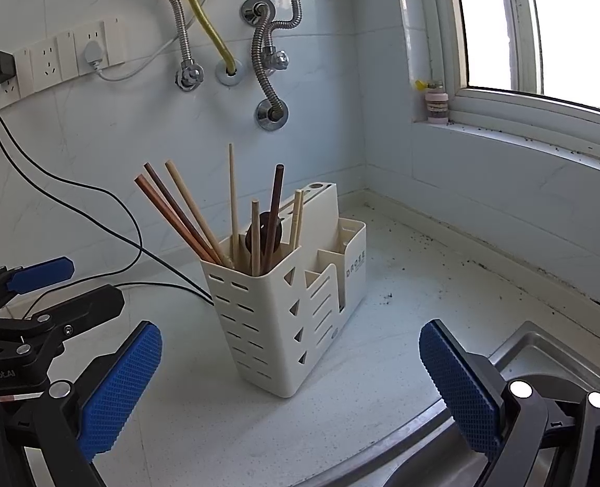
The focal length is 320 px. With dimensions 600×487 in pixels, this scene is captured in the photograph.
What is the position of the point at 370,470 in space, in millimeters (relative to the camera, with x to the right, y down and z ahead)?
(70, 222, 249)

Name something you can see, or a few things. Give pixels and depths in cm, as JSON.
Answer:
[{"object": "cream slotted utensil holder", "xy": [279, 318], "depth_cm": 28.0}]

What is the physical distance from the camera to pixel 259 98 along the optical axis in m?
0.56

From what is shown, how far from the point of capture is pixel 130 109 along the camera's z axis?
1.527 feet

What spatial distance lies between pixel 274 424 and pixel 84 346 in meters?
0.35

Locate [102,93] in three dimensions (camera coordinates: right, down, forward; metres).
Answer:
(-0.337, -0.257, 0.429)

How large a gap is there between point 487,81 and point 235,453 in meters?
0.70

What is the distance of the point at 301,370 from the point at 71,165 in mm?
504

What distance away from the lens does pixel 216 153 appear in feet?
1.89

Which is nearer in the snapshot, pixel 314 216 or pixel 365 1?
pixel 314 216

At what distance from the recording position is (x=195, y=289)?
1.791 feet

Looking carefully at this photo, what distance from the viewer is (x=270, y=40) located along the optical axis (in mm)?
488

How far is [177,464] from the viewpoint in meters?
0.26

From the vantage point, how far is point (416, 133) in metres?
0.56

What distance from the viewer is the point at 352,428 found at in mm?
291

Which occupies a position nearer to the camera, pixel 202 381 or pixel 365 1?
pixel 202 381

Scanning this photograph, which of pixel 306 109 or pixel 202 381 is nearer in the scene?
pixel 202 381

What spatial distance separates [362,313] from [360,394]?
140 millimetres
